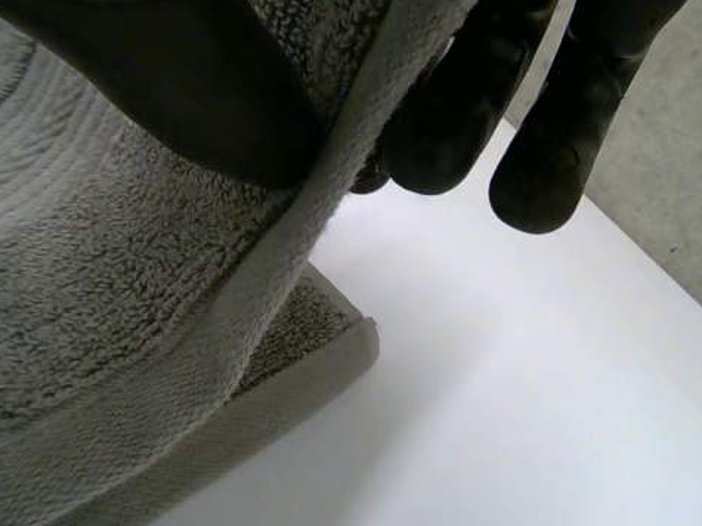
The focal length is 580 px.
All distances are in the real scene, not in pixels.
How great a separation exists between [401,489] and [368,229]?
0.441 feet

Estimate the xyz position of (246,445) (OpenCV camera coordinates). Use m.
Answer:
(-0.032, 0.055, 0.179)

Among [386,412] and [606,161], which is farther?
[606,161]

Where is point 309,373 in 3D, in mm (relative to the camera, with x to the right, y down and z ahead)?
(-14, 38, 206)

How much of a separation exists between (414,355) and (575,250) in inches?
9.37

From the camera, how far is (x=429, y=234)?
326 mm

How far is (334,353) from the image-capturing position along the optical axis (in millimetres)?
218

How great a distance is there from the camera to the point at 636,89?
1.640 ft

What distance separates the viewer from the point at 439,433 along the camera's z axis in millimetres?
225

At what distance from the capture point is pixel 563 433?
10.52 inches

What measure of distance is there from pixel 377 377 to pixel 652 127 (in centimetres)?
40.6

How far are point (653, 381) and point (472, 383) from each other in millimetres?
164

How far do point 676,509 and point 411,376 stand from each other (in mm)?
151

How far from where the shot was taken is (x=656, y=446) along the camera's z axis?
30.4cm

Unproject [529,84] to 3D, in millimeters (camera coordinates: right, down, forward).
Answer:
(172, -171, 549)

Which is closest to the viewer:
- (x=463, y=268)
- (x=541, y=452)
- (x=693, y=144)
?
(x=541, y=452)

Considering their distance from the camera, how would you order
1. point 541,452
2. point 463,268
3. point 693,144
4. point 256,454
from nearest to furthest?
point 256,454
point 541,452
point 463,268
point 693,144

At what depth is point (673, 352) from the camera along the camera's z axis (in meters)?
0.402

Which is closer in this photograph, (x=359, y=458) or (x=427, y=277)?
(x=359, y=458)

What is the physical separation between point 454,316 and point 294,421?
0.382 feet

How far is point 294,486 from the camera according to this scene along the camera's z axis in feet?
0.587

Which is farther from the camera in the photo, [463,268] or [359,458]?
[463,268]

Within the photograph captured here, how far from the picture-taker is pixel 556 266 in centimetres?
39.5
